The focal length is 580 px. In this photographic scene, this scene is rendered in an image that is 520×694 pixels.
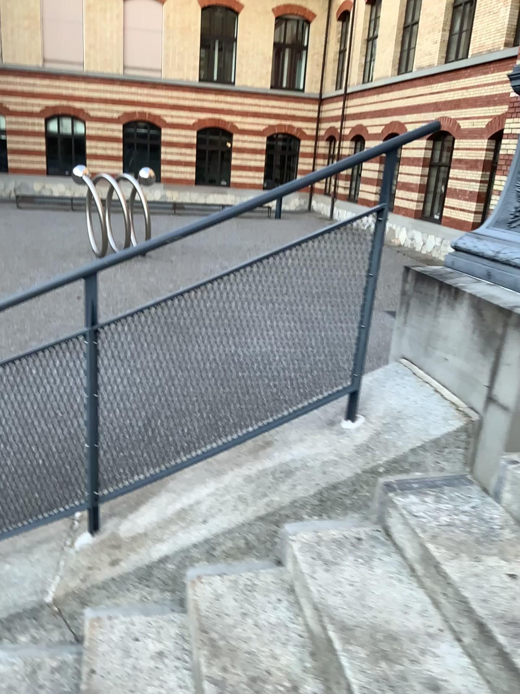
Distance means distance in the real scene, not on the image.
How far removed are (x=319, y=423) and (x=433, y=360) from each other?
506mm

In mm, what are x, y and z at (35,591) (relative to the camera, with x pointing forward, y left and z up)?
(2018, 780, -876)

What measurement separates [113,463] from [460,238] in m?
1.59

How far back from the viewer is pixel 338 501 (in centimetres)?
192

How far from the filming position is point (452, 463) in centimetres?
196

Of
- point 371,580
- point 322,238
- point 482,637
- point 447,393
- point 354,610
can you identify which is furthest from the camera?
point 447,393

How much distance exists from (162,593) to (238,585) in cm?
26

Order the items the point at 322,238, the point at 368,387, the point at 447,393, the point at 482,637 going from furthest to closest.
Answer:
the point at 368,387 → the point at 447,393 → the point at 322,238 → the point at 482,637

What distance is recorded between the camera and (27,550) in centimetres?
217

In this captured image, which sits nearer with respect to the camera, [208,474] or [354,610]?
[354,610]

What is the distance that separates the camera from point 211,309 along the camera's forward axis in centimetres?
193

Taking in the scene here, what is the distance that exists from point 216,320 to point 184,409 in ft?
1.11

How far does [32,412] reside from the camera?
6.43 feet

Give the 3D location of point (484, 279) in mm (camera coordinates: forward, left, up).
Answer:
(2068, -807, 215)

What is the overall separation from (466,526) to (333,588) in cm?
44

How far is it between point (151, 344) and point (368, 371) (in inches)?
37.1

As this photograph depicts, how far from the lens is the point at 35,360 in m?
1.93

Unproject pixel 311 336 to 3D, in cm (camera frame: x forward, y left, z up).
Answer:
(203, -18, 1)

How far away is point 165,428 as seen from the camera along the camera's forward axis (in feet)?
6.64

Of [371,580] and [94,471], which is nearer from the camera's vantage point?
[371,580]

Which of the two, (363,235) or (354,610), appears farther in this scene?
(363,235)

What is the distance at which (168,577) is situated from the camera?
6.15ft

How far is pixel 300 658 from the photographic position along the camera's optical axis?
1581mm
